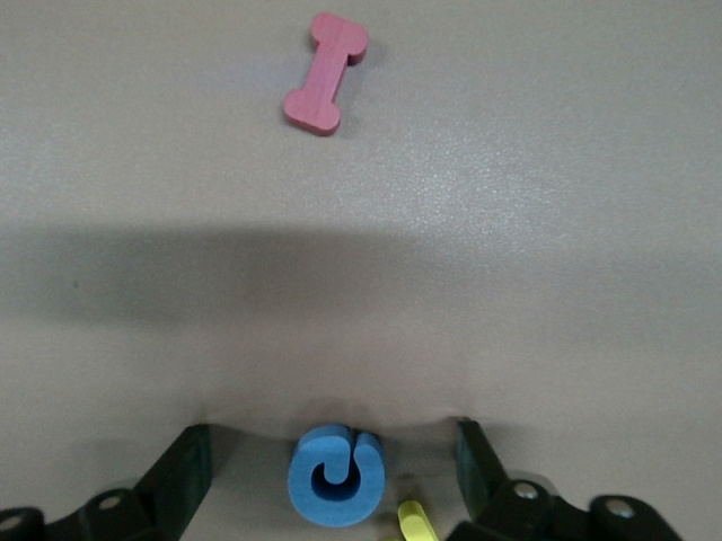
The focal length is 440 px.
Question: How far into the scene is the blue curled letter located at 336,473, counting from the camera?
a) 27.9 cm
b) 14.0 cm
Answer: b) 14.0 cm

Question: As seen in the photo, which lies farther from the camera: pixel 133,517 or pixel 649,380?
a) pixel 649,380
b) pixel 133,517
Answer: a) pixel 649,380

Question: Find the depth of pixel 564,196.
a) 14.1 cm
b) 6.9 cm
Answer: a) 14.1 cm

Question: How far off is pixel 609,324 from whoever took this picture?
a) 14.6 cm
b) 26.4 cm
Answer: a) 14.6 cm

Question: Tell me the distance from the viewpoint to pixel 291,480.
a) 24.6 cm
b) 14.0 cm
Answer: b) 14.0 cm

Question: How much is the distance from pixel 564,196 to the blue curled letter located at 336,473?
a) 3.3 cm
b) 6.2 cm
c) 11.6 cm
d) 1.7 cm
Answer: c) 11.6 cm

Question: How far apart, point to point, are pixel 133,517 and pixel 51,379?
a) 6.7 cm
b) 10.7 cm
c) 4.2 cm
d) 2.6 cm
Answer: a) 6.7 cm

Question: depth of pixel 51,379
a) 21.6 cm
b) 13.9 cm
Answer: b) 13.9 cm

